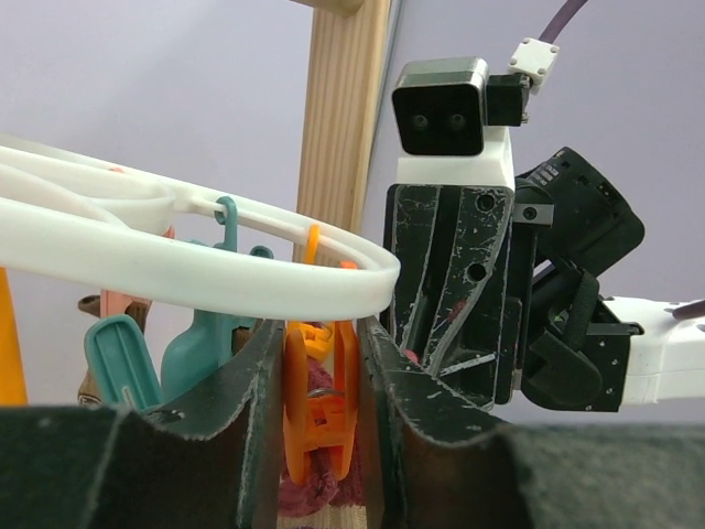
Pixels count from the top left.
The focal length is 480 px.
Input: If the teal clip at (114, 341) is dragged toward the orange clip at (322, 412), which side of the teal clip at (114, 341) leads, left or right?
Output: Right.
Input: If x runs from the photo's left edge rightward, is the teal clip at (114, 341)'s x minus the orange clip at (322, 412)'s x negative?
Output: Yes.
